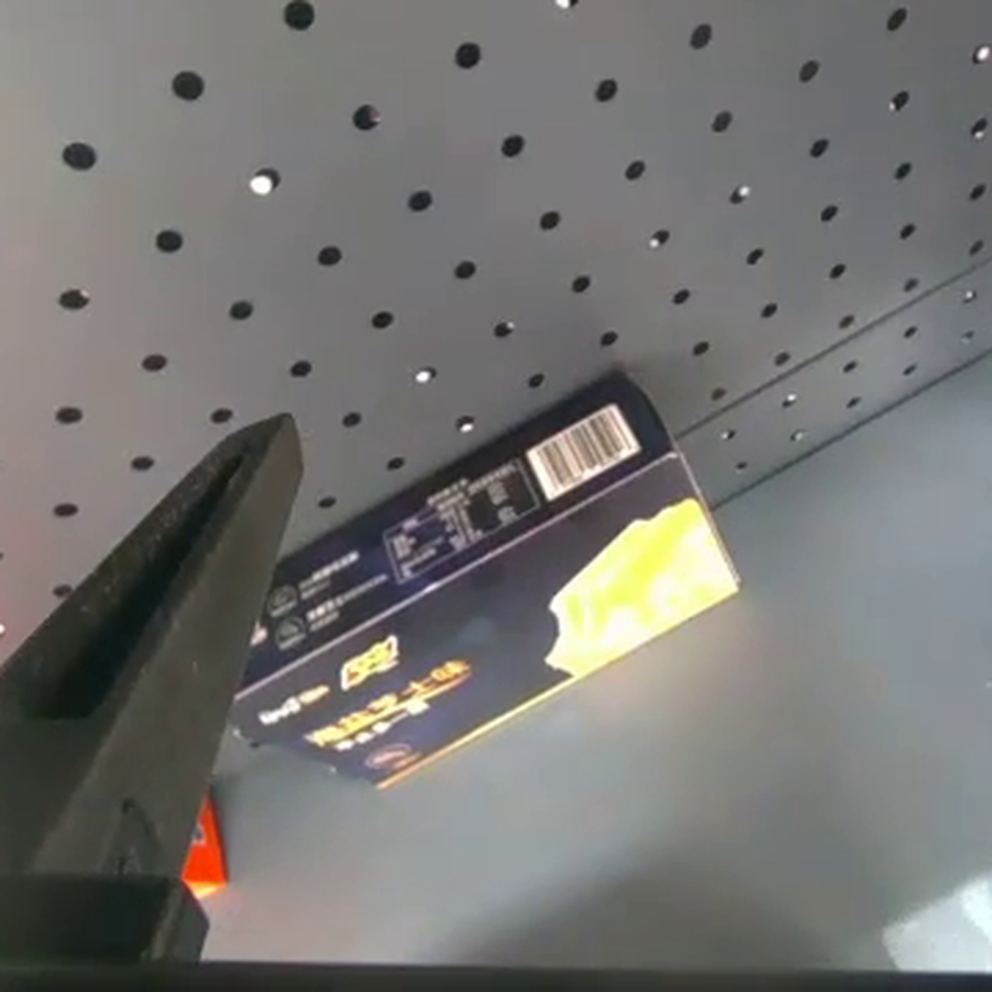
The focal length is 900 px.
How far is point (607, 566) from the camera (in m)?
0.30
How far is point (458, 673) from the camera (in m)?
0.31
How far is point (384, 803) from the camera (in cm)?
36.0
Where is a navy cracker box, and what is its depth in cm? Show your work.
Pixel: (538, 560)
Endpoints: (239, 727), (688, 475)
Apparent size = √((688 − 239)² + (727 − 475)²) = 515 px
Physical size ≈ 16.3 cm
Depth = focal length × physical size / apparent size = 900 × 16.3 / 515 = 28.5 cm
